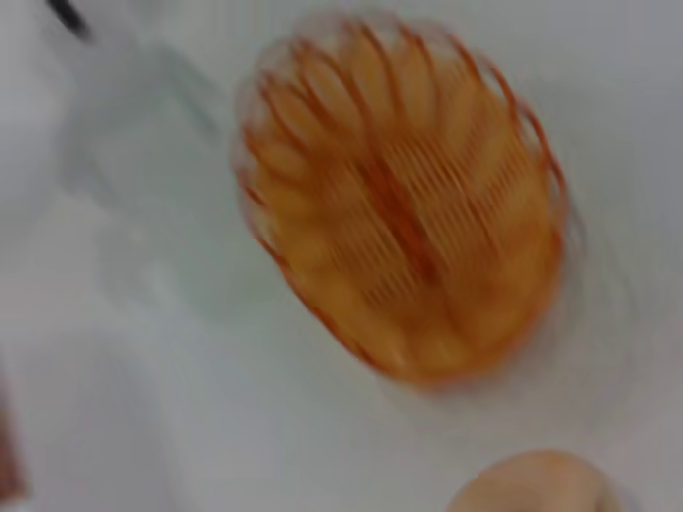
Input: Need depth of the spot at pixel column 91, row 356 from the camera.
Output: The spot at pixel column 91, row 356 appears at a camera distance of 13.4 inches.
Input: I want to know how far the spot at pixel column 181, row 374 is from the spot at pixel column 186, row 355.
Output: The distance of the spot at pixel column 181, row 374 from the spot at pixel column 186, row 355 is about 0.4 inches.
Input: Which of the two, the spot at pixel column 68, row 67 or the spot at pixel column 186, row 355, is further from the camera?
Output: Of the spot at pixel column 68, row 67 and the spot at pixel column 186, row 355, the more remote from the camera is the spot at pixel column 68, row 67.
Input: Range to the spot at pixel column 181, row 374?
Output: The spot at pixel column 181, row 374 lies at roughly 12.9 inches from the camera.
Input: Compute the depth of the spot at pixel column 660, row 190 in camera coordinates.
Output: From the lens, the spot at pixel column 660, row 190 is about 12.9 inches away.
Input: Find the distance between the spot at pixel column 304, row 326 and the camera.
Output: The camera sees the spot at pixel column 304, row 326 at a depth of 12.9 inches.
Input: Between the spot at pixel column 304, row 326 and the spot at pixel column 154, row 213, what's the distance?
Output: The spot at pixel column 154, row 213 lies at a distance from the spot at pixel column 304, row 326 of about 4.5 inches.
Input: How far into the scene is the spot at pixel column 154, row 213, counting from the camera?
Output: The camera is separated from the spot at pixel column 154, row 213 by 14.5 inches.
